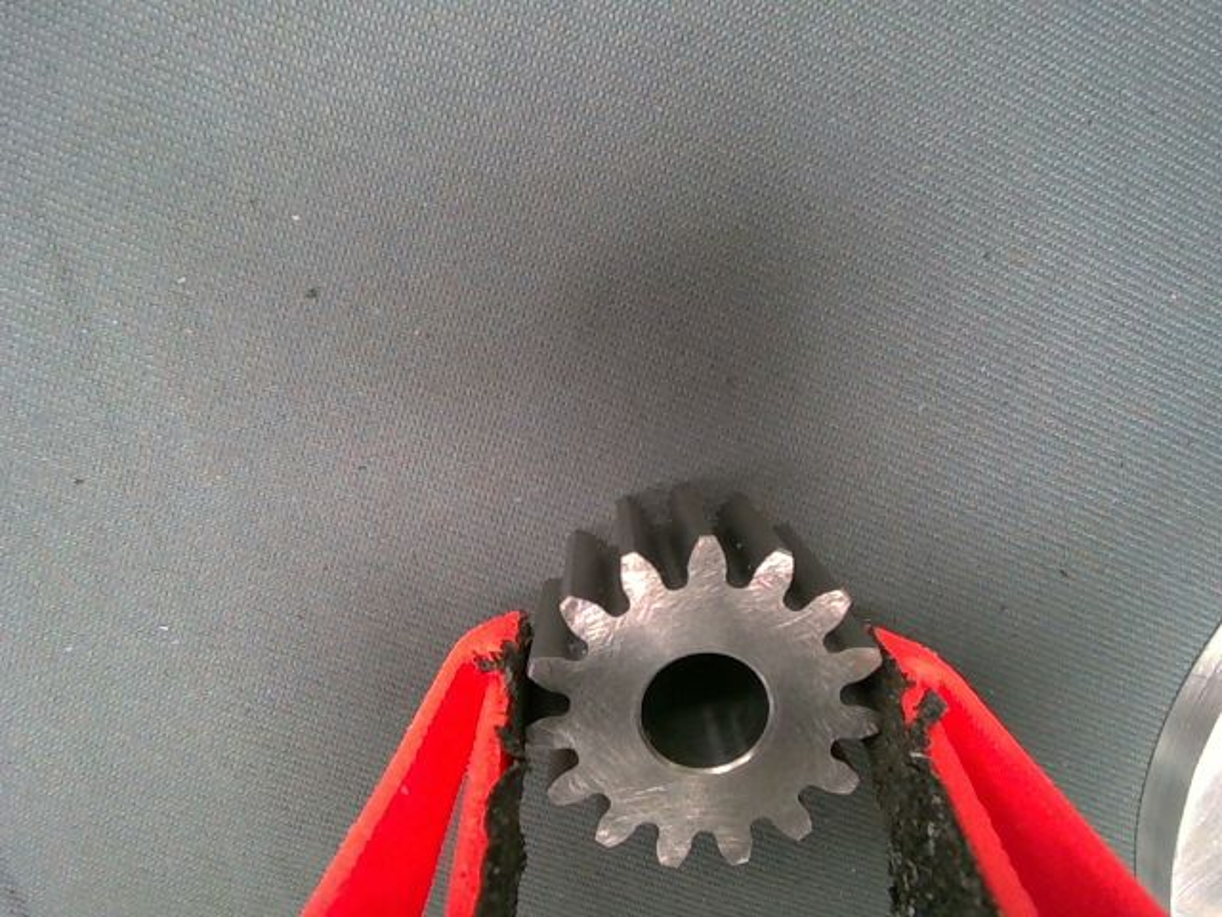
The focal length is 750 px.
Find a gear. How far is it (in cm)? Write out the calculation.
Position in the image: (722, 711)
Opposite edges: (531, 676), (863, 676)
Size in the image = 863 − 531 = 332 px
Physical size ≈ 3.7 cm
Distance from the camera = focal length × physical size ÷ size in the image = 750 × 3.7 ÷ 332 = 8.4 cm
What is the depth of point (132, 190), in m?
0.094
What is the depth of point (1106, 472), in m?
0.107
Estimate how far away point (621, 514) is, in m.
0.097
